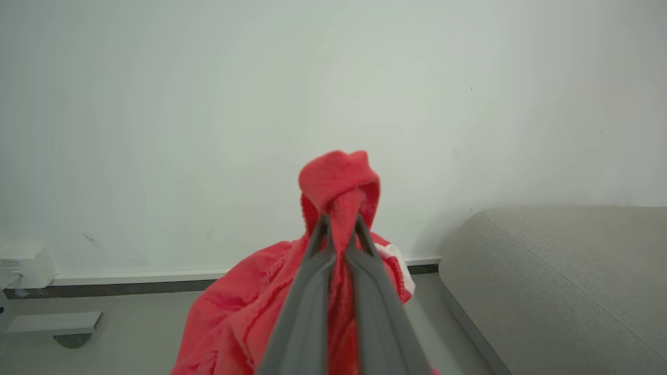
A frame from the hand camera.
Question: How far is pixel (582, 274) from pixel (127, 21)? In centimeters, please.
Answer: 92.1 centimeters

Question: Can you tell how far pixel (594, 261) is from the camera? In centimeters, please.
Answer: 45.6 centimeters

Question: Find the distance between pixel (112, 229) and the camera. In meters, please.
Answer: 0.578 meters

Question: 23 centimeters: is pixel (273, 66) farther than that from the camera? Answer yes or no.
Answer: yes

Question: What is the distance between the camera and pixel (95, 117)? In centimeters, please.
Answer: 46.9 centimeters

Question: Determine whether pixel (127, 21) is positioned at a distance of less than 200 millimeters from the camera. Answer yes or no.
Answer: no

